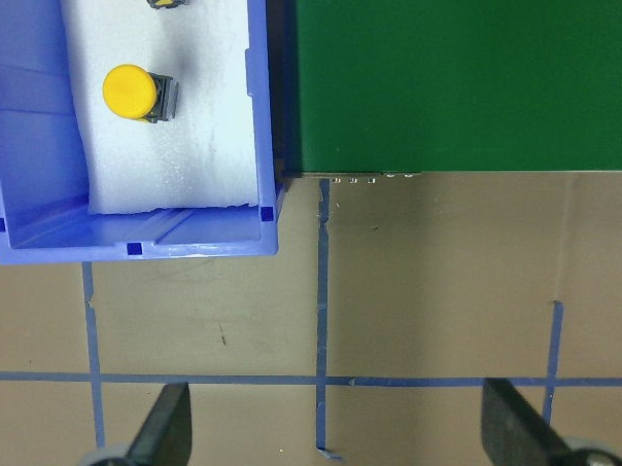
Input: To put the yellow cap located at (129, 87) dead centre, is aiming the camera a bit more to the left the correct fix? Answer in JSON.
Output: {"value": "yes"}
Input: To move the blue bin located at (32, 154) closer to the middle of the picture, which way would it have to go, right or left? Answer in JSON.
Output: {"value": "right"}
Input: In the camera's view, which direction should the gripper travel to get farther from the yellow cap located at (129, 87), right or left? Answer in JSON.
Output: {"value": "right"}
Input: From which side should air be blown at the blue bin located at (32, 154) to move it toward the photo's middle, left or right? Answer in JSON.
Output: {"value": "left"}
